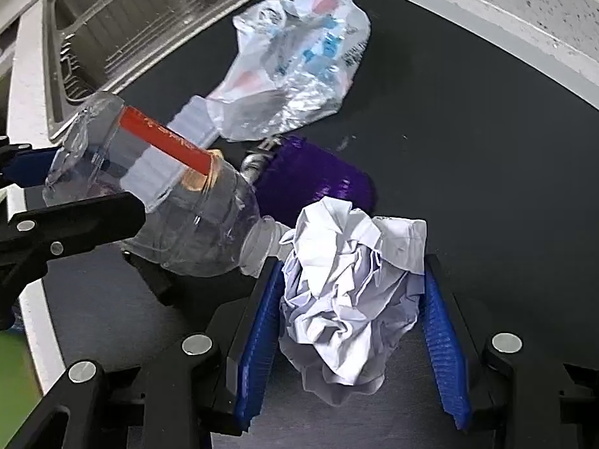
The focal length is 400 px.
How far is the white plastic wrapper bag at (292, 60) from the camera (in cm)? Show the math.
Actual size ≈ 11.8 cm
Edge pixels: (219, 85), (368, 36)
Apparent size = √((368 − 219)² + (85 − 36)²) = 157 px
Depth = focal length × actual size ÷ apparent size = 400 × 11.8 ÷ 157 = 30.1 cm
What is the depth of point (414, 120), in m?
0.290
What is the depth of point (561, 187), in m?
0.238
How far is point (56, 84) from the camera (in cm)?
46.1
